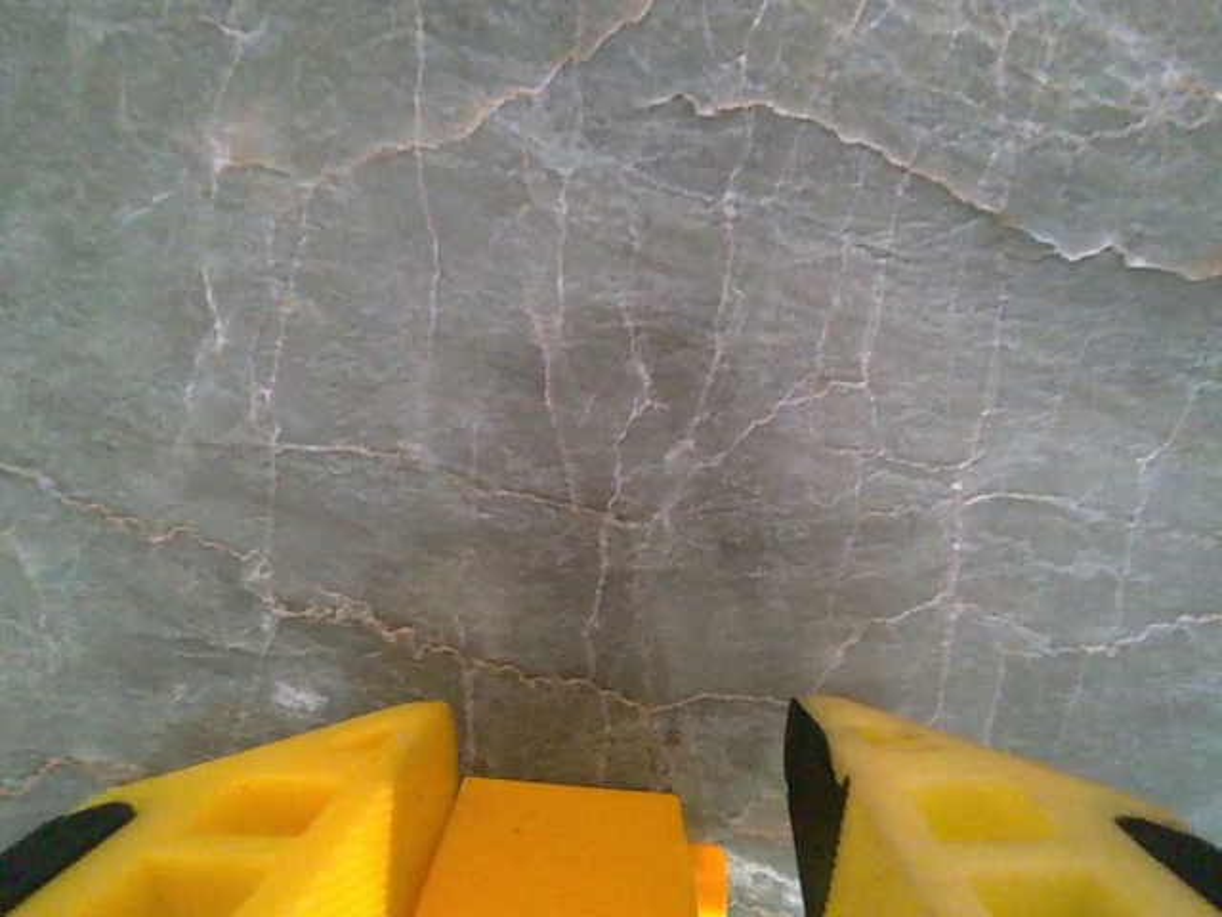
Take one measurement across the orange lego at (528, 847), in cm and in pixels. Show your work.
True span ≈ 2.8 cm
Endpoints: (440, 847), (692, 847)
Span in pixels = 692 - 440 = 252 px
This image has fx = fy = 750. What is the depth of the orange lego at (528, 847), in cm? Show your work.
Distance = focal length × true span / span in pixels = 750 × 2.8 / 252 = 8.3 cm
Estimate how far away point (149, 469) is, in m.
0.097
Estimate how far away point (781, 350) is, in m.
0.095
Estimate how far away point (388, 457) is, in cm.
9.7
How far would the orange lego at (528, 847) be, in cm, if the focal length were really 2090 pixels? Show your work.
Distance = focal length × true span / span in pixels = 2090 × 2.8 / 252 = 23.2 cm
